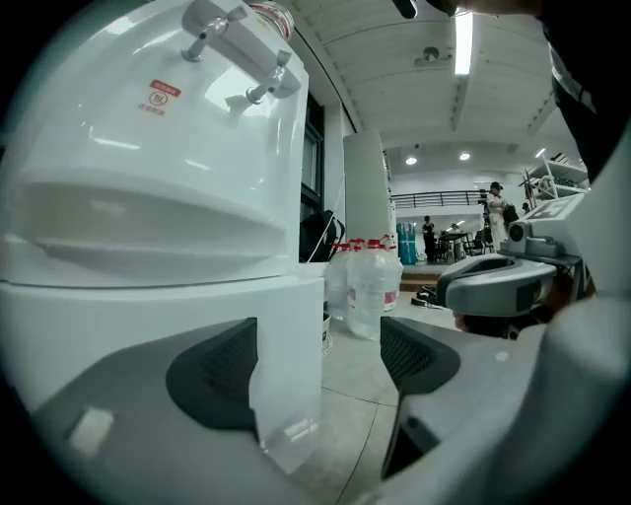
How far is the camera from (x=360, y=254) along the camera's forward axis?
2.619 feet

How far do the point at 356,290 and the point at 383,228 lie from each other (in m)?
0.74

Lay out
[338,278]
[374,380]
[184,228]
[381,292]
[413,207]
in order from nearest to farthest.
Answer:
[184,228] < [374,380] < [381,292] < [338,278] < [413,207]

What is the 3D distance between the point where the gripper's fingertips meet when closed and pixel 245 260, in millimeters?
86

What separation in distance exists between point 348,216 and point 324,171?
61.6 cm

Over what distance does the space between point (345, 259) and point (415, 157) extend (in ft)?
21.06

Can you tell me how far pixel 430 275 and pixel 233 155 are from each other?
236.4cm

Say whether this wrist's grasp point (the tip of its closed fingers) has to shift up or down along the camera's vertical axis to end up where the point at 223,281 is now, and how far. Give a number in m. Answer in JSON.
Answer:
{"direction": "up", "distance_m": 0.028}

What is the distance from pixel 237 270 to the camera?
119 millimetres

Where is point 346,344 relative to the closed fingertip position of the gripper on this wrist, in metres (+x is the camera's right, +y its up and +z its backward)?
(0.130, -0.399, -0.524)

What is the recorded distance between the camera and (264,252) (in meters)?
0.14

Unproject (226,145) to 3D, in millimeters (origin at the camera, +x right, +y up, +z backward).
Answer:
(-101, 116, -129)

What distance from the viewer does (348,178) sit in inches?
56.31

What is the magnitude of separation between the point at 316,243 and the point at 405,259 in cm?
244.3

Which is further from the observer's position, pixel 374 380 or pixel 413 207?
pixel 413 207

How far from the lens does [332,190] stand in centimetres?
150.1

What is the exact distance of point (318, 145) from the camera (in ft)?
5.12

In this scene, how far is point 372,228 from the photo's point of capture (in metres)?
1.28

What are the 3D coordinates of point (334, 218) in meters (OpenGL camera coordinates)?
(0.134, 0.248, -1.149)

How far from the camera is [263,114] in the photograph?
0.17 metres

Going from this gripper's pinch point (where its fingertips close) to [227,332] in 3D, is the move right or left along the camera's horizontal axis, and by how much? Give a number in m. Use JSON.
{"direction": "left", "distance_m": 0.051}

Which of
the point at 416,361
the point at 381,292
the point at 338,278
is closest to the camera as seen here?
the point at 416,361

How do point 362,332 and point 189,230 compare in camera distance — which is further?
point 362,332

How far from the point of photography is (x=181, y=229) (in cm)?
6.8

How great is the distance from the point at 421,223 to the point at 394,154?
3.24 meters

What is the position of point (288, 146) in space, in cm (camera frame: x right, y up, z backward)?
(-4.2, 14.9, -18.7)

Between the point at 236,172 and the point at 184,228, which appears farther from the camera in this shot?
the point at 236,172
